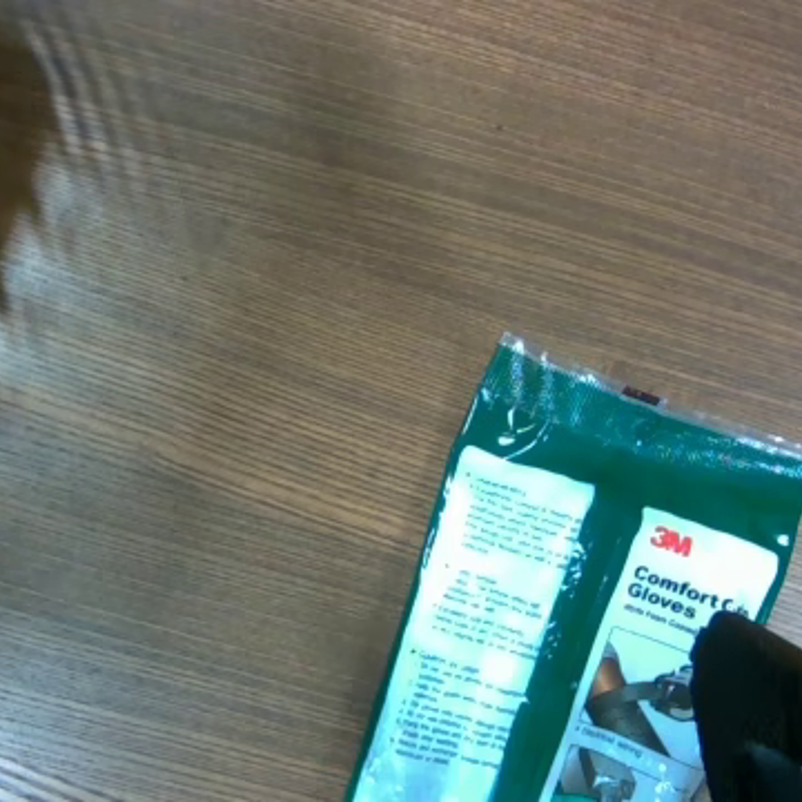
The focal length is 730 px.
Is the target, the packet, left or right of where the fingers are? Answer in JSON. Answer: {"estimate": "right"}
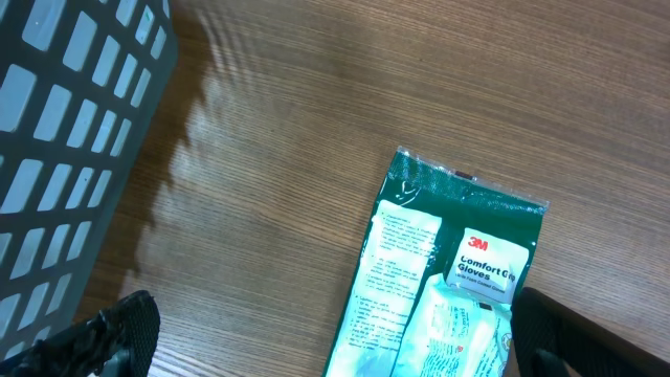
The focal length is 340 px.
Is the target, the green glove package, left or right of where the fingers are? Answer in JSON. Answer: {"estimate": "right"}
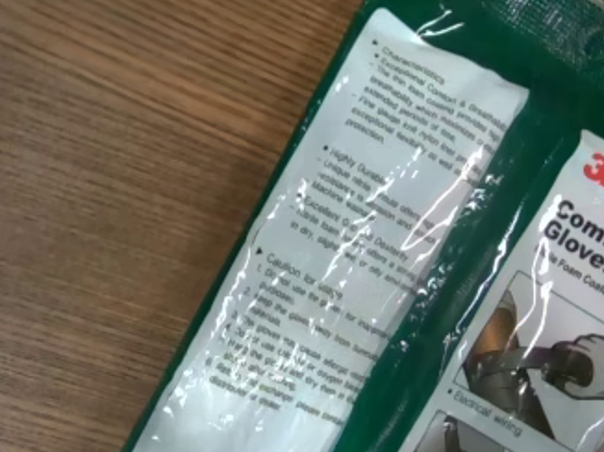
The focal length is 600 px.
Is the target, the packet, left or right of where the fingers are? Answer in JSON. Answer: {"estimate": "right"}
